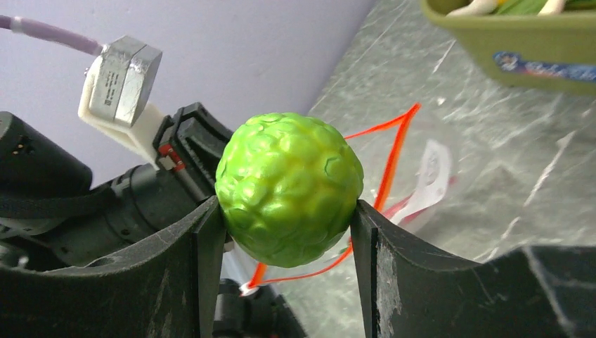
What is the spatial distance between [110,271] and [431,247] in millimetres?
80

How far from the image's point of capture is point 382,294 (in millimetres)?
99

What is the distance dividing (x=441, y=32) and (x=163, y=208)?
1.792ft

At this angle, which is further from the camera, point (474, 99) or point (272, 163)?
point (474, 99)

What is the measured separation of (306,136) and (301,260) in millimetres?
53

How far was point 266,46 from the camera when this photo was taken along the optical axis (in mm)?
672

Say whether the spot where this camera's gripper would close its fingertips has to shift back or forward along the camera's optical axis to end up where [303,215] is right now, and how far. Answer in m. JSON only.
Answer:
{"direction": "back", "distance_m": 0.032}

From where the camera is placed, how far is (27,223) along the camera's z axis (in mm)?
192

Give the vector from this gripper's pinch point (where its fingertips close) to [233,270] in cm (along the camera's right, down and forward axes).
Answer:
(-15.9, 22.2, 56.7)

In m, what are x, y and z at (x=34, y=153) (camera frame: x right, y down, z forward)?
(-0.160, -0.009, 0.180)

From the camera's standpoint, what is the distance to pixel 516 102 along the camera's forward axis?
39.7cm

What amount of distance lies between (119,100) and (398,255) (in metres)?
0.17

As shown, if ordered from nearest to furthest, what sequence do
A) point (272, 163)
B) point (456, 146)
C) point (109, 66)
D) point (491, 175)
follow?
point (272, 163) < point (109, 66) < point (491, 175) < point (456, 146)

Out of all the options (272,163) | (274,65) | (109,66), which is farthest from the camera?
(274,65)

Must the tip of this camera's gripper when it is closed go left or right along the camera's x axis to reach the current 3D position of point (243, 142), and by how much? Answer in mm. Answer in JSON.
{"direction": "left", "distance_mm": 19}

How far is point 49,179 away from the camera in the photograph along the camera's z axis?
0.19m

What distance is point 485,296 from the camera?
1.81 inches

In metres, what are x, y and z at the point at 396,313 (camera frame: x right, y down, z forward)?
(0.026, 0.041, 0.085)

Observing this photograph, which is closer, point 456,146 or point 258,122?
point 258,122

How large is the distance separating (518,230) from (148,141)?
15.02 inches

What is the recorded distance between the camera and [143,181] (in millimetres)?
219

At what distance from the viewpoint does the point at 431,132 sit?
47.4 centimetres

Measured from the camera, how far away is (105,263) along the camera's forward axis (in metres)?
0.08

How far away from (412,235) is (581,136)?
36.6 cm

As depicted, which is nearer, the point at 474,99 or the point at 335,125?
the point at 474,99

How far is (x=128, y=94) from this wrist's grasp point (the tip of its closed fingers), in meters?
0.11

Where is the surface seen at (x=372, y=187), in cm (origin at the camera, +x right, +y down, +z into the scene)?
(11.6, 3.4, 51.6)
